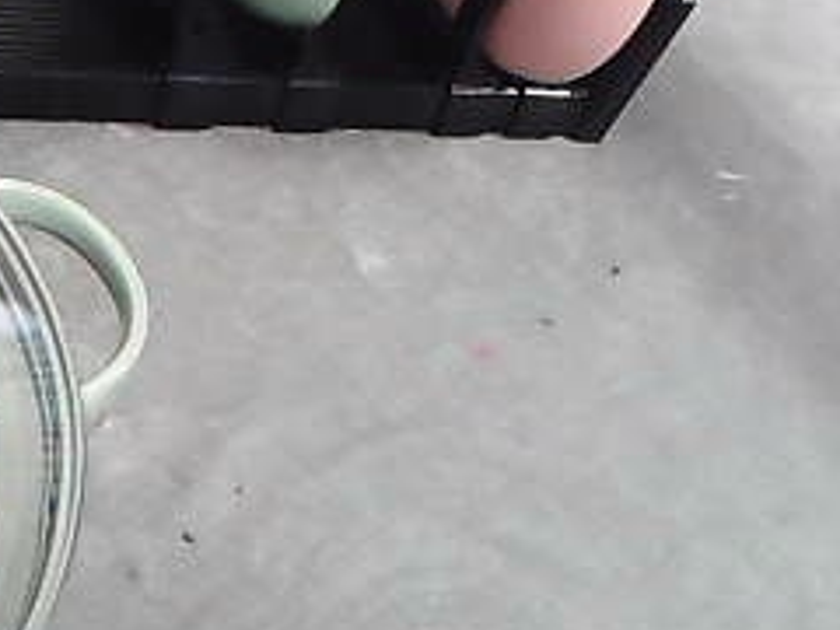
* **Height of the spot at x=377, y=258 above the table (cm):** 0.0
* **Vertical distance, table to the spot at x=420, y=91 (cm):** 2.2
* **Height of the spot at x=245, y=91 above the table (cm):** 1.9
